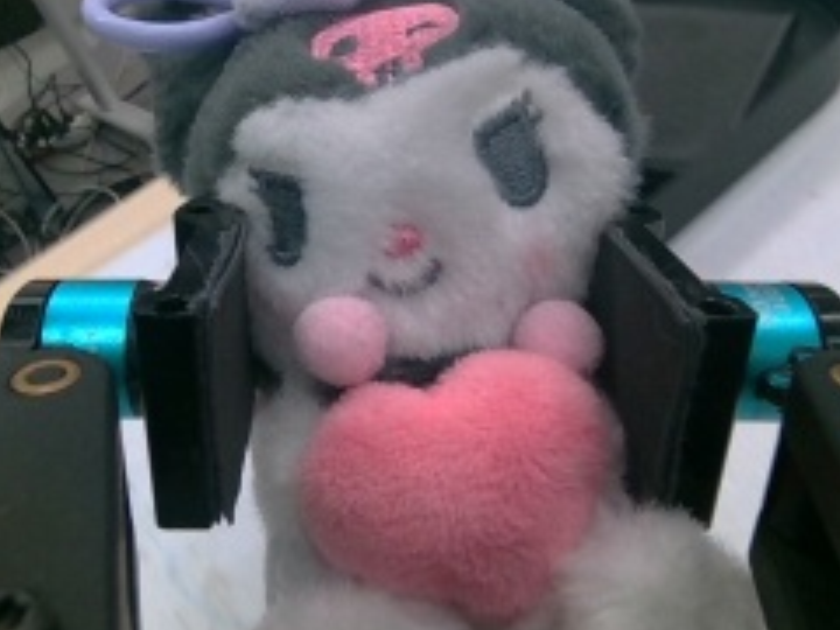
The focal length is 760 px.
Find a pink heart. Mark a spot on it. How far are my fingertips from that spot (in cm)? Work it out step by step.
Where the fingertips would meet: at (412, 284), depth: about 11.2 cm
Pink heart: at (460, 467), depth: about 8.4 cm
Ahead = object depth - fingertip depth = 8.4 - 11.2 = -2.8 cm
Right of the fingertips: about 0.3 cm
Down from the fingertips: about 1.9 cm
Straight-line distance = sqrt(ahead^2 + right^2 + down^2) = sqrt((-2.8)^2 + 0.3^2 + 1.9^2) = 3.4 cm
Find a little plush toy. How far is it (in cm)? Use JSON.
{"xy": [397, 110], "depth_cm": 10.3}
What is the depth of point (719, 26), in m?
0.334
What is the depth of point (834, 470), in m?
0.064
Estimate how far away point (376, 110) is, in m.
0.104
